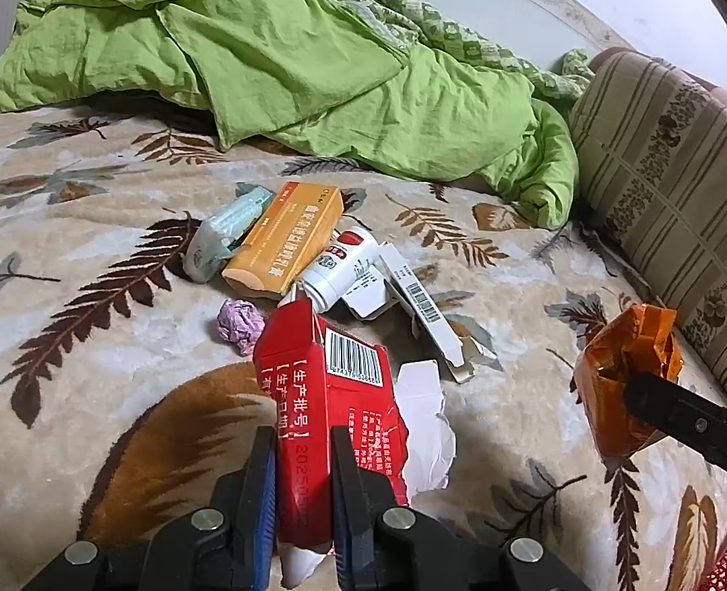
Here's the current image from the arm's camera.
Can you tell how far the teal packet is from the camera (m)? Digits only. If something is missing from the image, reply 'null'.
0.253
Give a pixel on an orange box, and its distance along the optical axis in m. If something is missing from the image, reply 'null'.
(288,236), 0.285 meters
Locate a white bottle with one point. If something is missing from the image, reply 'null'.
(337,273)
Do you have the pink paper ball in sight?
Yes
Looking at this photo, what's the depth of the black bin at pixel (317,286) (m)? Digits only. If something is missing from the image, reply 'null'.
null
